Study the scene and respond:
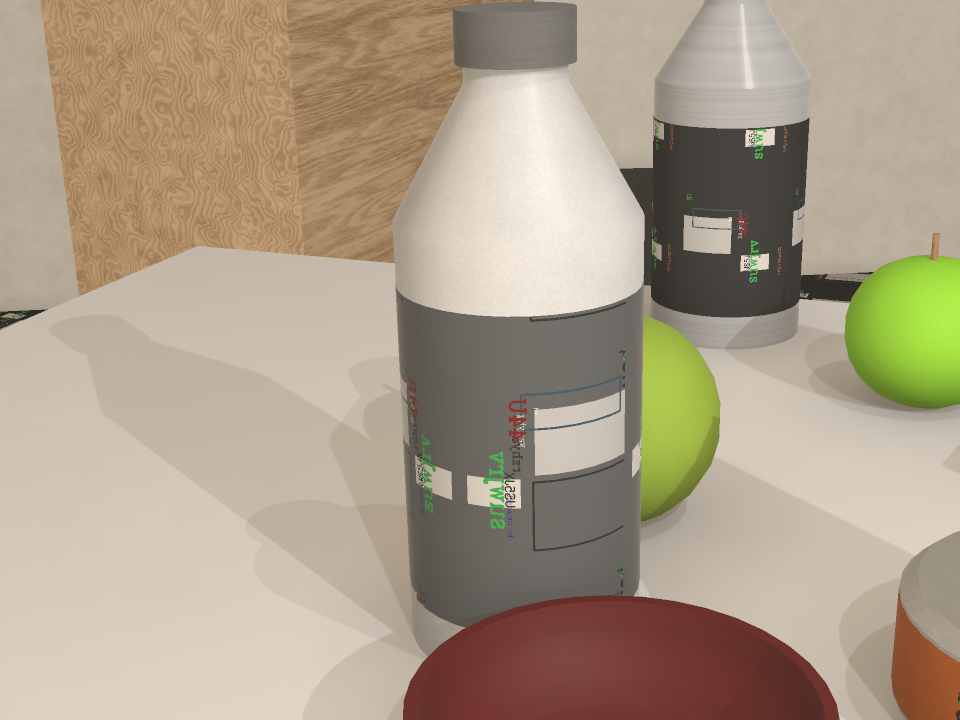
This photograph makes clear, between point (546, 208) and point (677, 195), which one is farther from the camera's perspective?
point (677, 195)

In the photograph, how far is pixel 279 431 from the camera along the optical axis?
52.0 centimetres

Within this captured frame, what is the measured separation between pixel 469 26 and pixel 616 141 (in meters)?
3.46

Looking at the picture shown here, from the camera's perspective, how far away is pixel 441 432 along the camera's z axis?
1.099ft

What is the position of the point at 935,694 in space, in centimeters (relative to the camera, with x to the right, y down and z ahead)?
(10.5, 7.7, 31.0)

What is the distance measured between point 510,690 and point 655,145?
0.33 metres

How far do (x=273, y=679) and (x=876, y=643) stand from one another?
163 millimetres

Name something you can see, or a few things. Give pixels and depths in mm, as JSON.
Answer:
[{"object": "bottle", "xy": [518, 337], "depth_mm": 319}]

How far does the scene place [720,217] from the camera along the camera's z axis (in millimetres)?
577

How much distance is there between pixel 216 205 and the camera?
1544 millimetres

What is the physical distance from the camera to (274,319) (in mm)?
656

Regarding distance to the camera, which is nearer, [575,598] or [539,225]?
[539,225]

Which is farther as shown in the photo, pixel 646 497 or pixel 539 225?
pixel 646 497

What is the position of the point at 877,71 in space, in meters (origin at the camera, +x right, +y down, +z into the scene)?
(1.096, -0.795, 3.705)

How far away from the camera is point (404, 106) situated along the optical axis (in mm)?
1712

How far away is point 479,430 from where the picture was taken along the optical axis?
32.9cm

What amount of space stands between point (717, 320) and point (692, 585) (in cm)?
21.6

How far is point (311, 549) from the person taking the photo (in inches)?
16.78
